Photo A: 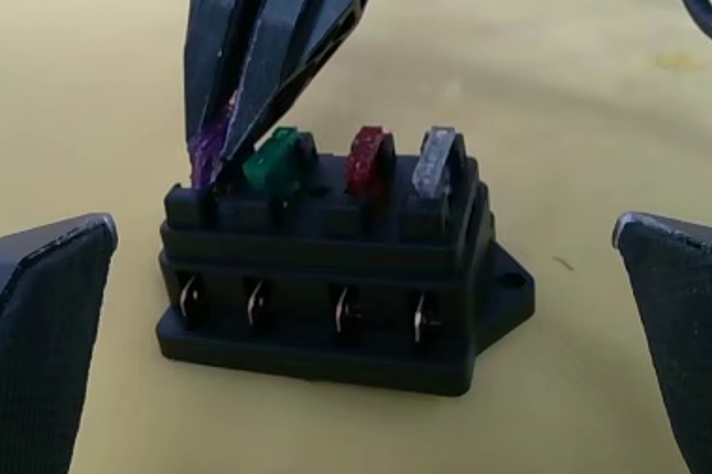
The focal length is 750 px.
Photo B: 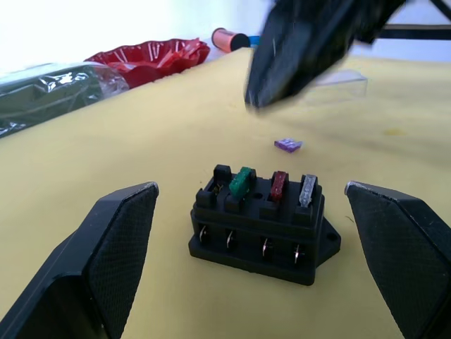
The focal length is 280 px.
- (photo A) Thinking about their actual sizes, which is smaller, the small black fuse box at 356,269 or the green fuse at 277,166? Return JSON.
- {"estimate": "green fuse"}
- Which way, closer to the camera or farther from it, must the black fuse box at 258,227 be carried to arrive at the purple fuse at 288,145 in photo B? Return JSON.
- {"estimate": "farther"}
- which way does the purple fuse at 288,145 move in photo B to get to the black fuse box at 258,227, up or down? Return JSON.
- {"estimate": "down"}
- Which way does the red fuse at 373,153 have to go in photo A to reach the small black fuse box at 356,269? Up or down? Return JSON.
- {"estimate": "down"}
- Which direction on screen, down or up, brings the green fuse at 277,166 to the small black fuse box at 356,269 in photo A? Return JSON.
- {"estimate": "down"}
